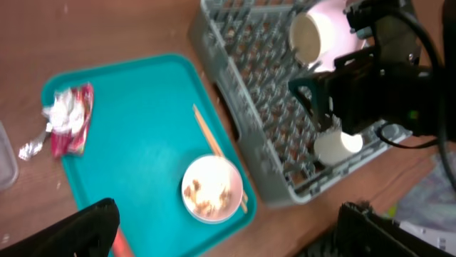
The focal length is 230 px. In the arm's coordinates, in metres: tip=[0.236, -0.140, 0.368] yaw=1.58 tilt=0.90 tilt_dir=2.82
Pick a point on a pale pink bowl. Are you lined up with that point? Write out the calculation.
Pale pink bowl: pixel (209, 164)
Where the gripper would land if lowered straight down: (148, 217)
Offset right in the picture ≈ 0.103 m
Offset up in the picture ≈ 0.102 m
Picture right, in the arm's axes = (cos(yaw), sin(yaw)) = (cos(1.58), sin(1.58)) = (-0.009, 1.000)
Picture up, in the arm's axes = (-sin(yaw), cos(yaw)) = (-1.000, -0.009)
Move = offset right × picture right + offset up × picture up = 0.103 × (-0.009, 1.000) + 0.102 × (-1.000, -0.009) = (-0.103, 0.102) m
Goal = tip + move = (0.236, -0.140) + (-0.103, 0.102) = (0.133, -0.038) m
Length of the move = √((-0.103)² + 0.102²) = 0.145 m
Lined up (within 0.02 m)? 0.145 ≥ 0.02, so no
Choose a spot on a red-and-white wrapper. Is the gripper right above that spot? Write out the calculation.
Red-and-white wrapper: pixel (68, 114)
Where the gripper would land if lowered straight down: (148, 217)
Offset right in the picture ≈ -0.156 m
Offset up in the picture ≈ 0.164 m
Picture right, in the arm's axes = (cos(yaw), sin(yaw)) = (cos(1.58), sin(1.58)) = (-0.009, 1.000)
Picture up, in the arm's axes = (-sin(yaw), cos(yaw)) = (-1.000, -0.009)
Move = offset right × picture right + offset up × picture up = -0.156 × (-0.009, 1.000) + 0.164 × (-1.000, -0.009) = (-0.163, -0.157) m
Goal = tip + move = (0.236, -0.140) + (-0.163, -0.157) = (0.073, -0.297) m
Length of the move = √((-0.163)² + (-0.157)²) = 0.226 m
Lined up (within 0.02 m)? 0.226 ≥ 0.02, so no
